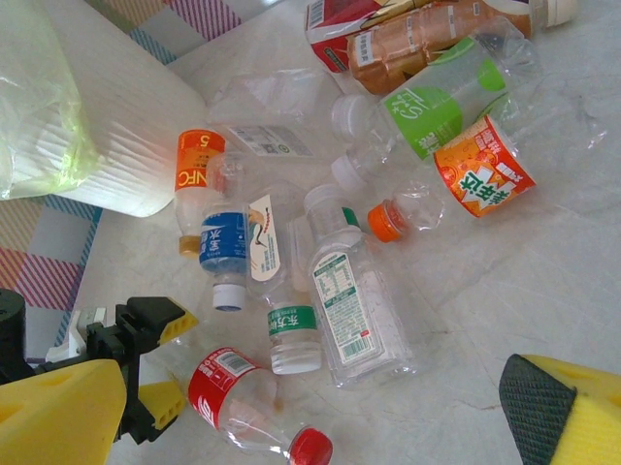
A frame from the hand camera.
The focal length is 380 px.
Operator: If I tell you to grab whichever is farther left in the image, which do you take, the green-labelled bottle near (437,107) or the orange-labelled bottle near (199,164)?
Robot: the orange-labelled bottle
Operator: A curtain is raised over the photo from its bottom edge. Which of the blue-labelled bottle near (225,242) or the red-labelled bottle near (229,392) gets covered first?
Robot: the red-labelled bottle
Operator: Measuring distance in pixels from the image's bottom edge, which of the orange-labelled bottle near (199,164) or the red-labelled bottle near (229,392) is closer?
Robot: the red-labelled bottle
Operator: With a depth crop keeping only points farther than some threshold, which of the orange-labelled bottle near (199,164) or the green-labelled bottle near (437,107) could be kept while the other is removed?
Robot: the orange-labelled bottle
Operator: If I push the green-labelled bottle near (437,107) from its right side, will it move toward the centre or away from the centre of the photo?
Robot: toward the centre
Operator: If a sensor reports each object's distance from the lens in meters, which reading would be higher, the orange-labelled bottle near (199,164) or the red-labelled bottle near (229,392)?
Robot: the orange-labelled bottle
